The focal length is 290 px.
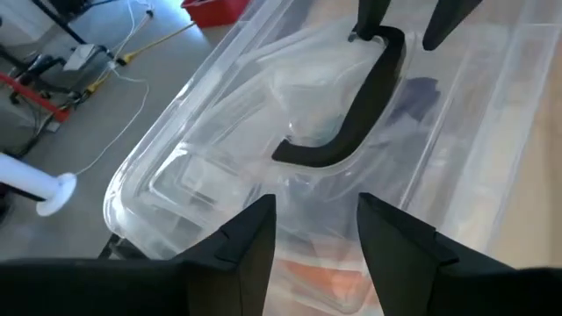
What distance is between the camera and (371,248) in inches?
3.58

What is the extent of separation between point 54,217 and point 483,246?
91.09 inches

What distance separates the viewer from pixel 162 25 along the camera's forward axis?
286.3 centimetres

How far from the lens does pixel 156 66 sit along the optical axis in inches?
96.43

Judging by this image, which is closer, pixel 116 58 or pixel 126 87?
pixel 126 87

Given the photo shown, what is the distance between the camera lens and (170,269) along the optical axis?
0.121ft

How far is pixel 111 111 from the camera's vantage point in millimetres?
2325

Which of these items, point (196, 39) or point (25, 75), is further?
point (25, 75)

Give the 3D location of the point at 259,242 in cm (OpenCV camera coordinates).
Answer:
(-0.6, 2.2, 7.6)

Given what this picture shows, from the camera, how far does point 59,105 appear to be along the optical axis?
267.5 centimetres

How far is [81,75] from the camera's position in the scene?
2894 millimetres

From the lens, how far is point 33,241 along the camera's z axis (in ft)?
5.754

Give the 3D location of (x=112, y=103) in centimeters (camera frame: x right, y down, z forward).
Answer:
(-145.1, -49.3, 240.1)

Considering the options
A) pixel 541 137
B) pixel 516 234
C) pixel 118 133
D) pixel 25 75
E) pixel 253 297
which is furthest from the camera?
pixel 25 75

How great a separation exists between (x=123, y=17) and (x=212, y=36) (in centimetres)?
186.8

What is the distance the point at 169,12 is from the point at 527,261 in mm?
3529

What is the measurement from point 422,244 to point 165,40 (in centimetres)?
307.7

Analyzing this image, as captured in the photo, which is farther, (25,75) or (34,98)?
(25,75)

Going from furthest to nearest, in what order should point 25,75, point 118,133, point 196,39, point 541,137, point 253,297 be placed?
1. point 25,75
2. point 196,39
3. point 118,133
4. point 541,137
5. point 253,297

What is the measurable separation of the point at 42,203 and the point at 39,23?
9.086ft

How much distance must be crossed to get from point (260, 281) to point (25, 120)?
11.950 ft

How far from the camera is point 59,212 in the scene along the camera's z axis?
182.5 cm

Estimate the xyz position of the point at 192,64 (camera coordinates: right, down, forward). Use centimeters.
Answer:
(-70.7, -75.4, 221.2)
